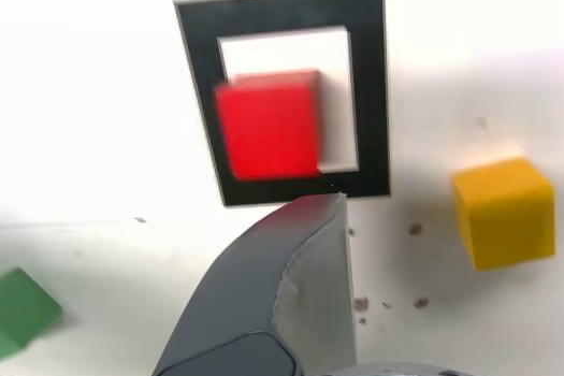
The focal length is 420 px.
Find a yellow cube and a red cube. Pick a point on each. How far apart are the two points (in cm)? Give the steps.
Yellow cube: at (503, 212), depth ≈ 19.7 cm
Red cube: at (269, 125), depth ≈ 17.9 cm
Difference across the image ≈ 11.3 cm
Depth difference = 19.7 - 17.9 = 1.8 cm
Straight-line distance = √(difference across the image² + depth difference²) = √(11.3² + 1.8²) = 11.4 cm
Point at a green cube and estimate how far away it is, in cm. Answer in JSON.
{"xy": [23, 313], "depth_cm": 26.3}
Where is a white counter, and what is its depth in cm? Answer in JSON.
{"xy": [560, 76], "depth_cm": 20.4}
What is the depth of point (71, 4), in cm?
19.4
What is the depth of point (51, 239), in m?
0.26
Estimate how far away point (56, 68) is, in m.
0.21
